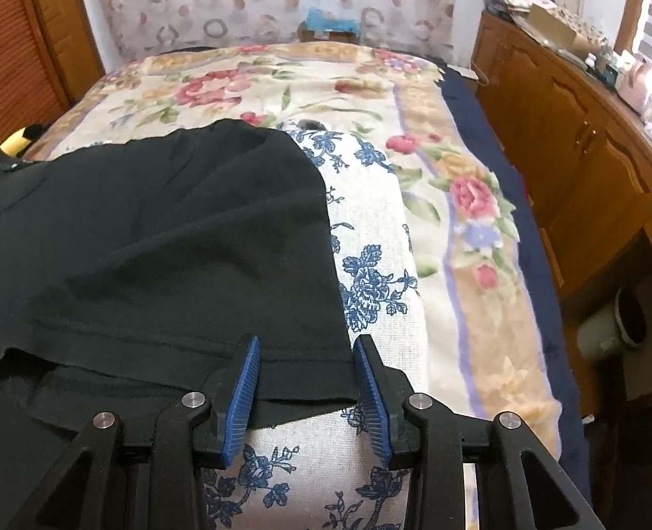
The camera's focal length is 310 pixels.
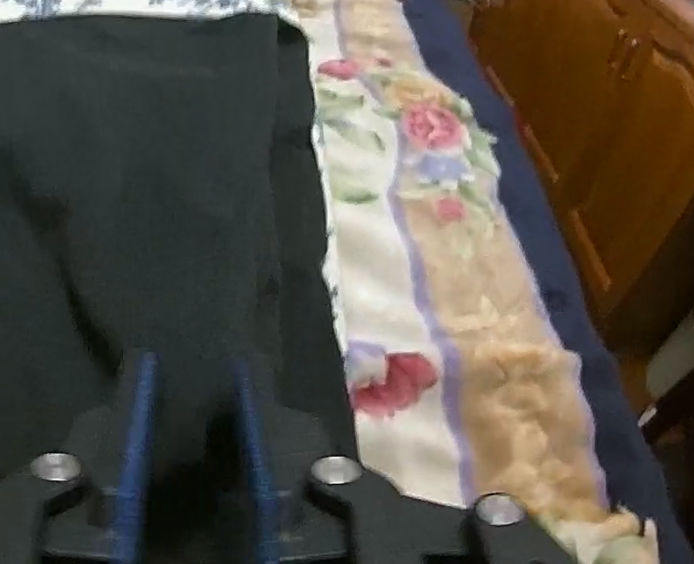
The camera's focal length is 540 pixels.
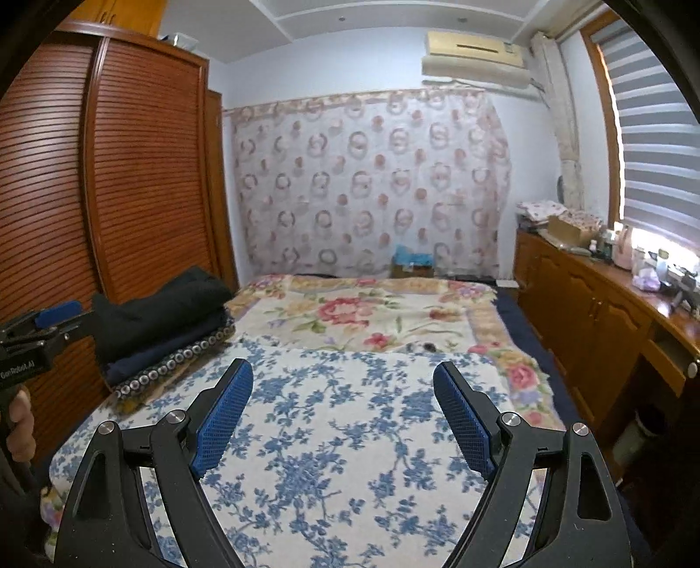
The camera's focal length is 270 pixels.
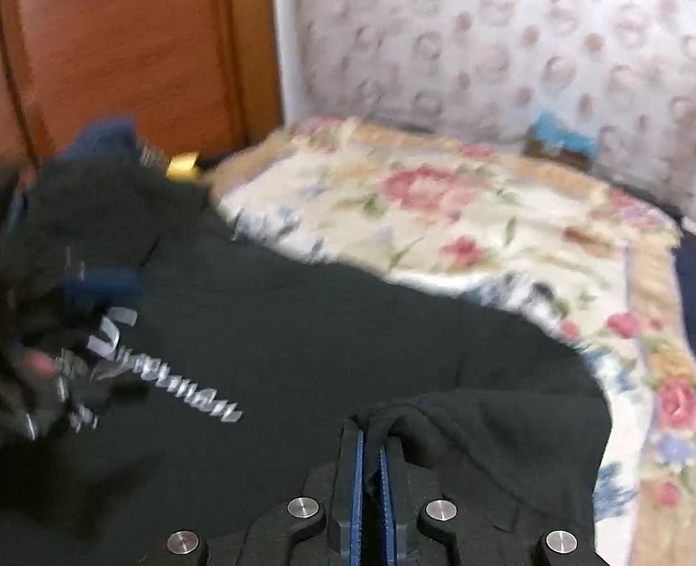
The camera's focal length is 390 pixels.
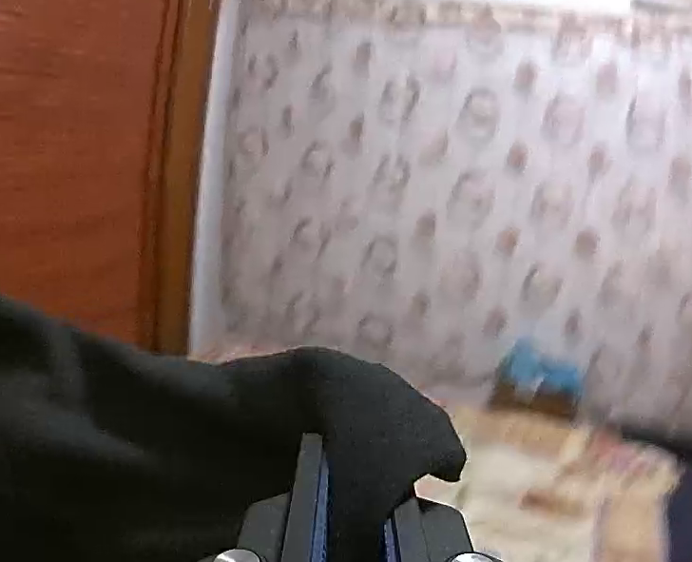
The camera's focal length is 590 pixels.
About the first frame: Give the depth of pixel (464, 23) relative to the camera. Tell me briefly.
Pixel (464, 23) has a depth from the camera of 1.283 meters.
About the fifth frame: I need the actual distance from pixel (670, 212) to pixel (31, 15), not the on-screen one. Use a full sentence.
The actual distance between pixel (670, 212) and pixel (31, 15) is close to 2.103 meters.
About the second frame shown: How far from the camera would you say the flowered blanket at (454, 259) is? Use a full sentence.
The distance from the camera to the flowered blanket at (454, 259) is 0.638 meters.
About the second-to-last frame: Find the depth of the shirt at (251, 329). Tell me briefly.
The shirt at (251, 329) is at a depth of 0.295 meters.
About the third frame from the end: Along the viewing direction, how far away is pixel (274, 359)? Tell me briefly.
In camera coordinates, pixel (274, 359) has a depth of 0.478 meters.
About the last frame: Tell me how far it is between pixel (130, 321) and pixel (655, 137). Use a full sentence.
In the real scene, pixel (130, 321) and pixel (655, 137) are separated by 1.908 meters, point to point.
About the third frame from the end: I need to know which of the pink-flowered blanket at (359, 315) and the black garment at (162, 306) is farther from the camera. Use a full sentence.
Of the pink-flowered blanket at (359, 315) and the black garment at (162, 306), the more distant from the viewpoint is the pink-flowered blanket.
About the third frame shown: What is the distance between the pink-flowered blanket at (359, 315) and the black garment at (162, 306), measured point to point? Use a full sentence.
distance from the pink-flowered blanket at (359, 315) to the black garment at (162, 306) is roughly 0.893 meters
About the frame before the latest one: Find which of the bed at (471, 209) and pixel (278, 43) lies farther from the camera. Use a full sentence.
Between the bed at (471, 209) and pixel (278, 43), the more distant from the lens is pixel (278, 43).
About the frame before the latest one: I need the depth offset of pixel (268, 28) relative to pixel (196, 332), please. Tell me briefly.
The extra depth of pixel (268, 28) over pixel (196, 332) is 1.527 meters.
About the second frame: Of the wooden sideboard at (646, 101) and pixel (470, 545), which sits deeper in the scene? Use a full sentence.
Between the wooden sideboard at (646, 101) and pixel (470, 545), the greater distance from the camera belongs to the wooden sideboard at (646, 101).
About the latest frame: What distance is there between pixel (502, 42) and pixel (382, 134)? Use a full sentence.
Pixel (382, 134) lies at a distance from pixel (502, 42) of about 0.613 meters.
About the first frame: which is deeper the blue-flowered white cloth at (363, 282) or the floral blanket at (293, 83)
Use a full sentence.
Between the blue-flowered white cloth at (363, 282) and the floral blanket at (293, 83), the more distant from the lens is the floral blanket.
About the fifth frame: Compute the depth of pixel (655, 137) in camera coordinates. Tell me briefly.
Pixel (655, 137) appears at a camera distance of 1.918 meters.
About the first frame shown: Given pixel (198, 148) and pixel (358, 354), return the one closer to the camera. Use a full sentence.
Comparing pixel (198, 148) and pixel (358, 354), the smaller distance from the camera belongs to pixel (358, 354).
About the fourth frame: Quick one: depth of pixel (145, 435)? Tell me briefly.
The depth of pixel (145, 435) is 0.226 meters.
